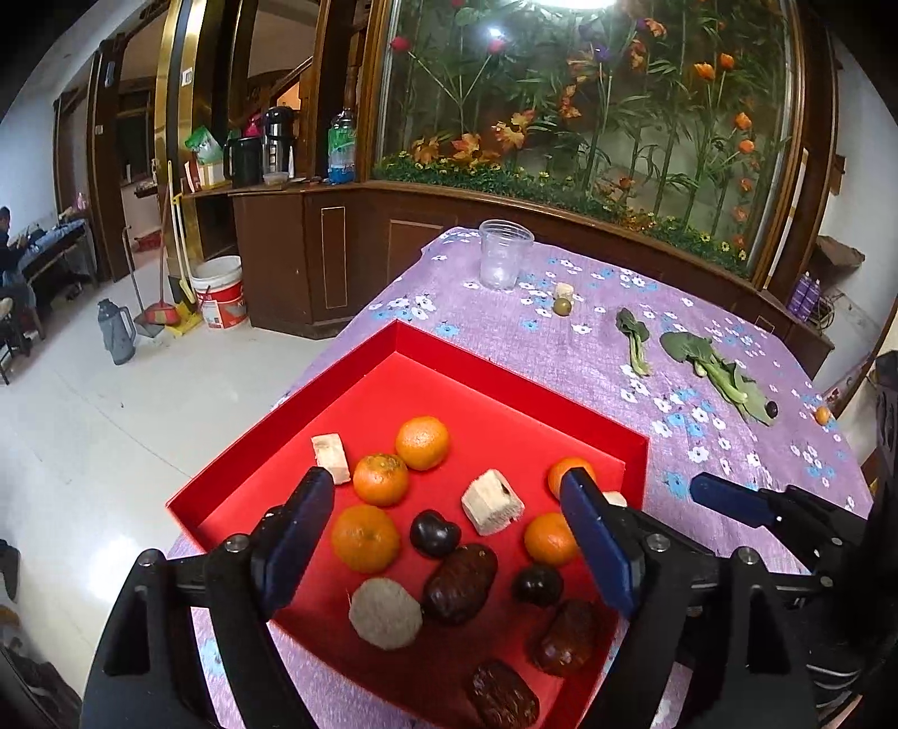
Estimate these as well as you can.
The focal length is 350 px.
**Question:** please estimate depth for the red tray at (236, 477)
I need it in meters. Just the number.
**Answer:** 0.180

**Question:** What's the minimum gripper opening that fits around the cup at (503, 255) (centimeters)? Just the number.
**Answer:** 6.0

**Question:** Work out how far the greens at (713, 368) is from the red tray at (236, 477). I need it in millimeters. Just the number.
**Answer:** 540

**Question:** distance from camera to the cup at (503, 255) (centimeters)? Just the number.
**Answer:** 44.2

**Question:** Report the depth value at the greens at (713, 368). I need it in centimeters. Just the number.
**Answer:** 37.3

